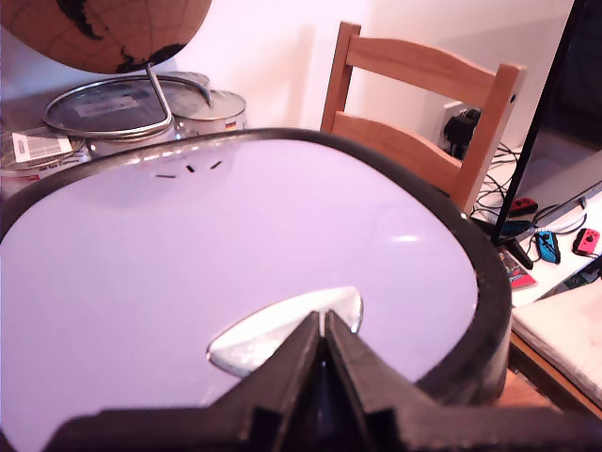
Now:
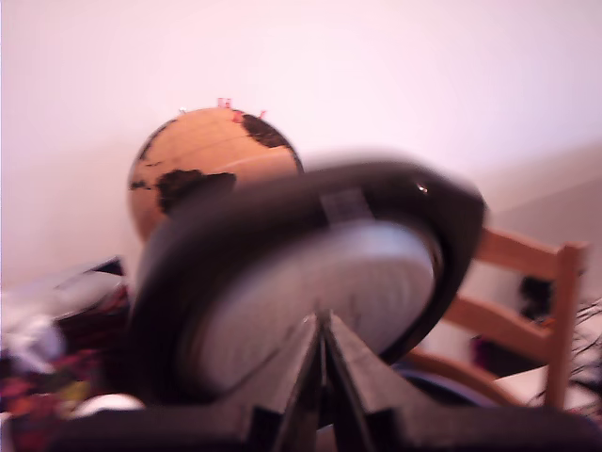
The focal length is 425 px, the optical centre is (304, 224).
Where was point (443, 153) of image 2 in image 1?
out of view
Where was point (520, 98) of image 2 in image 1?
out of view
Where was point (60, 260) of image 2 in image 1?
out of view
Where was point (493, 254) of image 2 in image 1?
[426, 75]
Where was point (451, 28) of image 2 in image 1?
out of view
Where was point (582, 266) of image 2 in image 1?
[516, 92]
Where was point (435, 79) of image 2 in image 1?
out of view
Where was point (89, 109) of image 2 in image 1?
out of view
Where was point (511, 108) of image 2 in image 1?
out of view
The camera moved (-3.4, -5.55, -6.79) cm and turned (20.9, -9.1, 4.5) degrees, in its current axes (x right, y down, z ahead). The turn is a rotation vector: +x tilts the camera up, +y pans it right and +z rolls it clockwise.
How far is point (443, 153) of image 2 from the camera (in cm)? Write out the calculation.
Same point in image 1: out of view, so can't triangulate
Estimated depth ~ 94.1 cm
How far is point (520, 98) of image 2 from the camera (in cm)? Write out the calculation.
Same point in image 1: out of view, so can't triangulate
Estimated depth ~ 100.1 cm
